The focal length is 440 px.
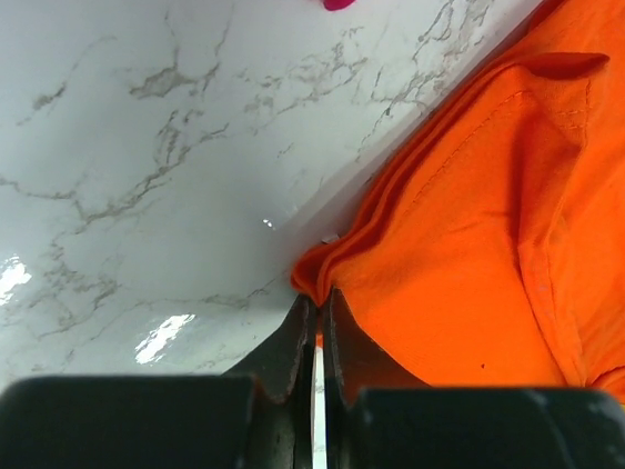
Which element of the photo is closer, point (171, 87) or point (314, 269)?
point (171, 87)

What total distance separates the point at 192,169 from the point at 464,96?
90 mm

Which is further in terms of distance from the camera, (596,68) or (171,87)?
(596,68)

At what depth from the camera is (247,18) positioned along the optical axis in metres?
0.097

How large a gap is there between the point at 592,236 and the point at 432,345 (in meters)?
0.127

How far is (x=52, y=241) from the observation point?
98 mm

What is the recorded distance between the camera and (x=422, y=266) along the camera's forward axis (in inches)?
6.71

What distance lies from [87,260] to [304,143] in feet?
0.205

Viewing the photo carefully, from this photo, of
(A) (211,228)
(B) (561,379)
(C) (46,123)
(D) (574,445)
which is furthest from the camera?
(B) (561,379)

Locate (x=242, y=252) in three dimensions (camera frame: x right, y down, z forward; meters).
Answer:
(-0.020, 0.005, 0.127)

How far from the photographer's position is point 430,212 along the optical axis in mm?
159

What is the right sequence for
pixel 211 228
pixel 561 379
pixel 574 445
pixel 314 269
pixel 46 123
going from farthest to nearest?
pixel 561 379, pixel 314 269, pixel 211 228, pixel 46 123, pixel 574 445

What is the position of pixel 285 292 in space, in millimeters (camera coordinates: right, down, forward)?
(-9, 19, 144)

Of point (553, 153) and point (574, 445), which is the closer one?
point (574, 445)

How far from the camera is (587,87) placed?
143mm

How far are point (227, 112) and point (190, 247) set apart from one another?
0.120 ft

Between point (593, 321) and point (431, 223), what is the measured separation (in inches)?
10.00

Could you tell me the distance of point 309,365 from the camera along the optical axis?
8.3 centimetres

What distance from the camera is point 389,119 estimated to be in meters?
0.133

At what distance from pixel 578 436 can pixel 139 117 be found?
0.095m

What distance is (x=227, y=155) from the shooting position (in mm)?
110

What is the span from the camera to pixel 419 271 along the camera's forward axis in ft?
0.562

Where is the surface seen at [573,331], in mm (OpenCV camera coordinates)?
(173, 64, 280)
